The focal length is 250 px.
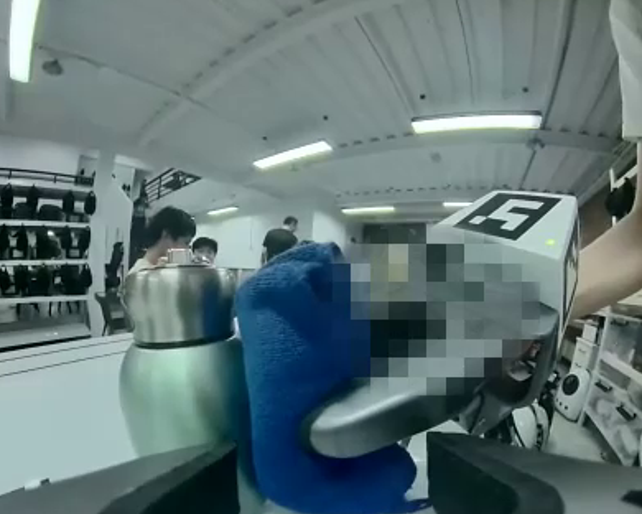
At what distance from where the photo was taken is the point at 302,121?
3.003 metres

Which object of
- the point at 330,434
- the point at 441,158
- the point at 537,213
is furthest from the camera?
the point at 441,158

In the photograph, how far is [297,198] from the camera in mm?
5295

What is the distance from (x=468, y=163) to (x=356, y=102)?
1975 mm

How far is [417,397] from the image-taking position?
0.092 metres

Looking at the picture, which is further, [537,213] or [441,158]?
[441,158]

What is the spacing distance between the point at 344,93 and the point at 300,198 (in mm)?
2948

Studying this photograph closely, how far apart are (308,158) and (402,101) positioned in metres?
1.684

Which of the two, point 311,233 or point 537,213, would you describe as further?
point 311,233

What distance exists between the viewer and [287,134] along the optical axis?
3.302 meters

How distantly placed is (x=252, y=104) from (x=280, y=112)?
1.095ft

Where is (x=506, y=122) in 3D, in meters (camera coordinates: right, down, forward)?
(1.612, -1.291, 1.864)

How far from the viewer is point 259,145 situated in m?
3.623

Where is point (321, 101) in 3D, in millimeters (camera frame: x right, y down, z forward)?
(0, -1713, 2613)

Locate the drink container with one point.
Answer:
(172,368)

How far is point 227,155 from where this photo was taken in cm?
390.7

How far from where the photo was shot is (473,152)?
3.070 m

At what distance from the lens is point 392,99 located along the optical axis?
245.0cm
